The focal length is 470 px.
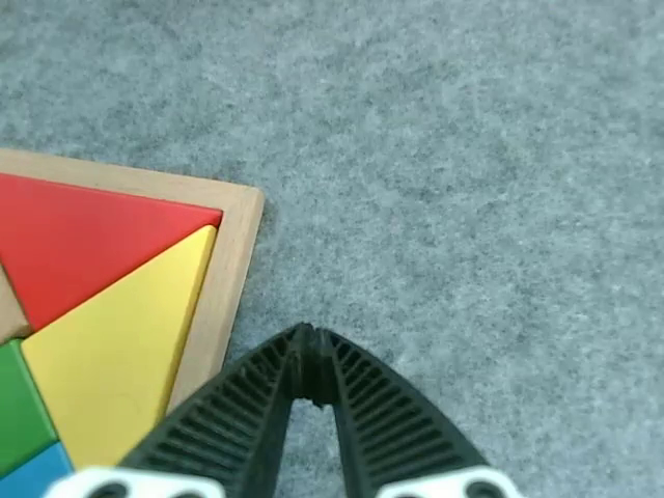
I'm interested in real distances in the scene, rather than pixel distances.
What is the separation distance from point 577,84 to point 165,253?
0.15 meters

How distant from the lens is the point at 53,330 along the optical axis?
5.63 inches

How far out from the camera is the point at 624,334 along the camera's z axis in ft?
0.46

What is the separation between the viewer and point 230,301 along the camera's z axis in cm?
14.5

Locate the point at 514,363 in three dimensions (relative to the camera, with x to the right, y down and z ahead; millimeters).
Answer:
(50, 34, 139)

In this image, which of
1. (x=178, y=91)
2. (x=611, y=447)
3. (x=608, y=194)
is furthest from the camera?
(x=178, y=91)

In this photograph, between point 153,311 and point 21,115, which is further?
point 21,115

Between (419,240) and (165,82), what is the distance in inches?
4.41

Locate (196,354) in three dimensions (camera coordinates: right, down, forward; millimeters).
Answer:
(-44, 31, 140)

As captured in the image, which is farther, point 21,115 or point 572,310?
point 21,115

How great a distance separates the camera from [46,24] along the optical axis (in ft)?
0.62

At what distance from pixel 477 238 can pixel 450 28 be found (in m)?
0.08

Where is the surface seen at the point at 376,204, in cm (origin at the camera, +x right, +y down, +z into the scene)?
(1.1, -1.5, 15.6)

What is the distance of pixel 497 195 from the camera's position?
154 mm

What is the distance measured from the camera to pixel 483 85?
0.17m

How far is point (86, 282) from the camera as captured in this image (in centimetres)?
14.7

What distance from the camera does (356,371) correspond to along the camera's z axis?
106 millimetres

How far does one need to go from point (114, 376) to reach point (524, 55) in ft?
0.56

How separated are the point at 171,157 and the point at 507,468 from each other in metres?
0.15

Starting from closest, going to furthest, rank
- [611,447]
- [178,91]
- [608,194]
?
[611,447], [608,194], [178,91]

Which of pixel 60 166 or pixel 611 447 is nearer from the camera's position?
pixel 611 447

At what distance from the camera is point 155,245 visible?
149mm

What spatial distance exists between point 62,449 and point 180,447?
0.07 meters
